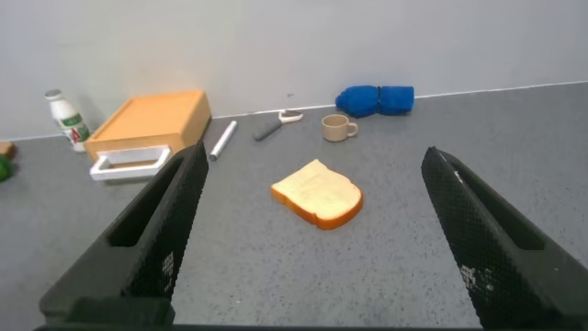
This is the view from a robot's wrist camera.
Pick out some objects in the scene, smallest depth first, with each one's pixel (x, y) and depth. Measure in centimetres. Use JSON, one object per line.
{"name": "bread slice", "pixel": [324, 198], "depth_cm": 46.7}
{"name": "beige cup", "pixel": [335, 127], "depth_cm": 60.3}
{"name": "orange box with drawer", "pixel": [177, 121], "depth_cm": 62.5}
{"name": "white bottle", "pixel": [70, 121], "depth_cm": 66.4}
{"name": "blue rolled cloth", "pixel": [393, 100], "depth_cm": 66.8}
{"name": "blue rolled cloth", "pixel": [360, 101], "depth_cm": 68.1}
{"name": "white marker", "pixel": [228, 132], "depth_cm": 68.1}

